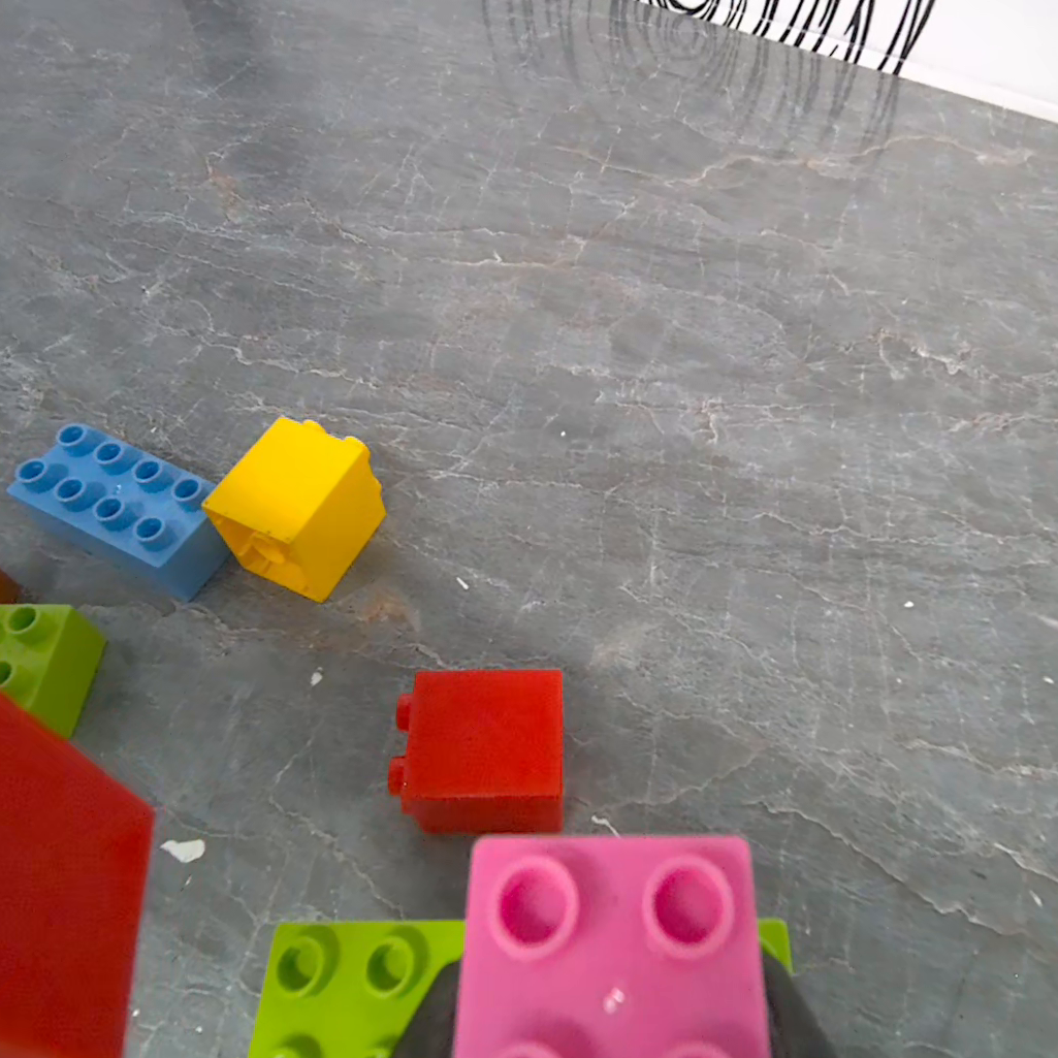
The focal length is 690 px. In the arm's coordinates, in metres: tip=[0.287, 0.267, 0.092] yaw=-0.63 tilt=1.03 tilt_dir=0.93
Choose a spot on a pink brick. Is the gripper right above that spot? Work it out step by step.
Pink brick: pixel (613, 1035)
Where the gripper would land: (611, 995)
Gap right in the image: about -0.001 m
Gap up in the image: about -0.006 m
Image right, in the arm's axes = (cos(yaw), sin(yaw)) = (cos(-0.63), sin(-0.63)) = (0.808, -0.589)
Image up, in the arm's axes = (-sin(yaw), cos(yaw)) = (0.589, 0.808)
Move = gap right * image right + gap up * image up = -0.001 * (0.808, -0.589) + (-0.006) * (0.589, 0.808) = (-0.004, -0.004) m
Target = tip + move = (0.287, 0.267) + (-0.004, -0.004) = (0.283, 0.263) m
Length of the move = sqrt((-0.004)^2 + (-0.004)^2) = 0.006 m
Lined up (within 0.02 m)? 0.006 < 0.02, so yes
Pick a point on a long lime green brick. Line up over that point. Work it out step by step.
Long lime green brick: pixel (322, 1012)
Where the gripper would land: (611, 995)
Gap right in the image: about -0.053 m
Gap up in the image: about 0.000 m
Image right, in the arm's axes = (cos(yaw), sin(yaw)) = (cos(-0.63), sin(-0.63)) = (0.808, -0.589)
Image up, in the arm's axes = (-sin(yaw), cos(yaw)) = (0.589, 0.808)
Move = gap right * image right + gap up * image up = -0.053 * (0.808, -0.589) + 0.000 * (0.589, 0.808) = (-0.043, 0.031) m
Target = tip + move = (0.287, 0.267) + (-0.043, 0.031) = (0.244, 0.298) m
Length of the move = sqrt((-0.043)^2 + 0.031^2) = 0.053 m
Lined up before moving (within 0.02 m)? 0.053 >= 0.02, so no
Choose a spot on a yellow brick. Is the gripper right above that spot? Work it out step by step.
Yellow brick: pixel (294, 508)
Where the gripper would land: (611, 995)
Gap right in the image: about -0.095 m
Gap up in the image: about 0.123 m
Image right, in the arm's axes = (cos(yaw), sin(yaw)) = (cos(-0.63), sin(-0.63)) = (0.808, -0.589)
Image up, in the arm's axes = (-sin(yaw), cos(yaw)) = (0.589, 0.808)
Move = gap right * image right + gap up * image up = -0.095 * (0.808, -0.589) + 0.123 * (0.589, 0.808) = (-0.004, 0.155) m
Target = tip + move = (0.287, 0.267) + (-0.004, 0.155) = (0.283, 0.422) m
Length of the move = sqrt((-0.004)^2 + 0.155^2) = 0.155 m
Lined up (within 0.02 m)? 0.155 >= 0.02, so no
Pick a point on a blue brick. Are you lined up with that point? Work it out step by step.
Blue brick: pixel (117, 508)
Where the gripper would land: (611, 995)
Gap right in the image: about -0.154 m
Gap up in the image: about 0.129 m
Image right, in the arm's axes = (cos(yaw), sin(yaw)) = (cos(-0.63), sin(-0.63)) = (0.808, -0.589)
Image up, in the arm's axes = (-sin(yaw), cos(yaw)) = (0.589, 0.808)
Move = gap right * image right + gap up * image up = -0.154 * (0.808, -0.589) + 0.129 * (0.589, 0.808) = (-0.048, 0.195) m
Target = tip + move = (0.287, 0.267) + (-0.048, 0.195) = (0.239, 0.462) m
Length of the move = sqrt((-0.048)^2 + 0.195^2) = 0.201 m
Lined up (within 0.02 m)? 0.201 >= 0.02, so no
